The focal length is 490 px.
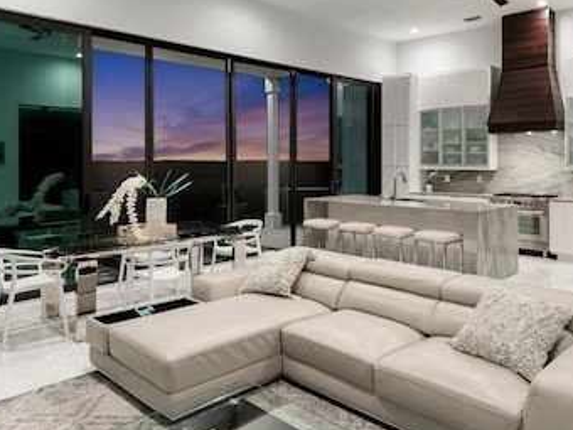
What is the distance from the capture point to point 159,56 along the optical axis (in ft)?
19.7

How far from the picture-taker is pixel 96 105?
5.63 metres

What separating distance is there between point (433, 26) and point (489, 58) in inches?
41.7

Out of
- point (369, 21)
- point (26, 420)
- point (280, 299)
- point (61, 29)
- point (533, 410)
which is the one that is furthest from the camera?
point (369, 21)

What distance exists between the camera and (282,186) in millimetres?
7653

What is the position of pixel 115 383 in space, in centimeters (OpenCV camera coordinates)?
(-106, 104, 336)

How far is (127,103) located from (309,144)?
9.92ft

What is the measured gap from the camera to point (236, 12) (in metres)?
6.45

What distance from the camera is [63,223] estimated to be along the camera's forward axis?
17.6 feet

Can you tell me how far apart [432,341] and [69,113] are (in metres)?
4.31

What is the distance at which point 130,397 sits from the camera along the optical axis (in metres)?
3.19

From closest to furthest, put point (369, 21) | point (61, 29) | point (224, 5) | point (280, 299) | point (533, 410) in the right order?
point (533, 410) < point (280, 299) < point (61, 29) < point (224, 5) < point (369, 21)

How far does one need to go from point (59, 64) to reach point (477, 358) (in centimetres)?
484

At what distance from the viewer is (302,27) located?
7.35m

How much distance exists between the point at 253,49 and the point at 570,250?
5.14 meters

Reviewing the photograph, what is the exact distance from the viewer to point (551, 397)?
2005 mm

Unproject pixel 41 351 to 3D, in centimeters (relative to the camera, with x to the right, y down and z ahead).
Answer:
(-181, 99, 400)

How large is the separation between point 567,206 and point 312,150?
12.6ft

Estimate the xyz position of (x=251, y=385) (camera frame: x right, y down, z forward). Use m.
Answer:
(-0.16, 0.83, 2.60)

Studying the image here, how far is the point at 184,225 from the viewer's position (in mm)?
5269

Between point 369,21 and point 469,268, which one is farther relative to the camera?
point 369,21

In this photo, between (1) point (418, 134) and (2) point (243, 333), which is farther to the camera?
(1) point (418, 134)

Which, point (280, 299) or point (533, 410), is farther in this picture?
point (280, 299)
